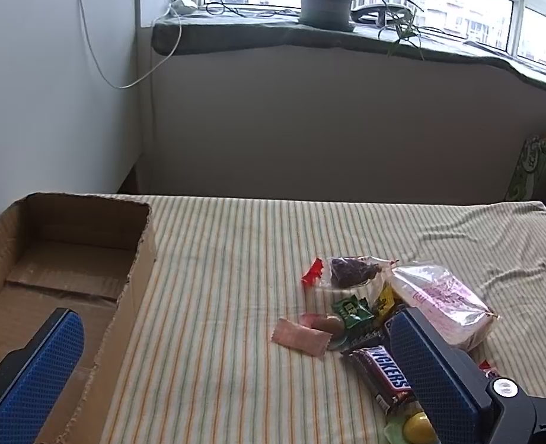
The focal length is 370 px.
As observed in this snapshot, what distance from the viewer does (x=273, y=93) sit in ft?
2.61

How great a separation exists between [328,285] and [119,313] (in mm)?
208

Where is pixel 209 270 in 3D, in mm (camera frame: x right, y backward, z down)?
(-65, -370, 50)

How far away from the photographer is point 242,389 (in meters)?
0.26

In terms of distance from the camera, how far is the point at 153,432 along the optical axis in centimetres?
22.0

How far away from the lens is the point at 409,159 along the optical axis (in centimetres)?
90.3

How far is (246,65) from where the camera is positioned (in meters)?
0.76

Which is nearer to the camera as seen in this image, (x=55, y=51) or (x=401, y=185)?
(x=55, y=51)

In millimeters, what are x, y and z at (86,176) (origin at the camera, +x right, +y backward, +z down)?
(-311, -552, -75)

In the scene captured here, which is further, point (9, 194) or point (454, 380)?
point (9, 194)

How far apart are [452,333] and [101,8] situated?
0.68 m

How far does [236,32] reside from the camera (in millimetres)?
718

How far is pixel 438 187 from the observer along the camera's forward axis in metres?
0.96

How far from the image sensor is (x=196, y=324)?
30.9 cm

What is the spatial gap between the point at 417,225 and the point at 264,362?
292mm

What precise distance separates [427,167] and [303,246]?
656 mm

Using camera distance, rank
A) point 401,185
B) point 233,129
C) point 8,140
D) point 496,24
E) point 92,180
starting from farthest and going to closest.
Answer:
1. point 496,24
2. point 401,185
3. point 233,129
4. point 92,180
5. point 8,140

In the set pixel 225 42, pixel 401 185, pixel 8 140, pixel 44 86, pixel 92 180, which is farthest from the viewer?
pixel 401 185

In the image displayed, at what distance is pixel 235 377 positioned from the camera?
268 millimetres

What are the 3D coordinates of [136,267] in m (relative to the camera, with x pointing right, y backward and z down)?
(-0.111, -0.282, 0.038)

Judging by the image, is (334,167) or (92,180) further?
(334,167)

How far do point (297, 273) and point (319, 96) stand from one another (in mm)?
549

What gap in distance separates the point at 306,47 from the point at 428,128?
37.4 centimetres
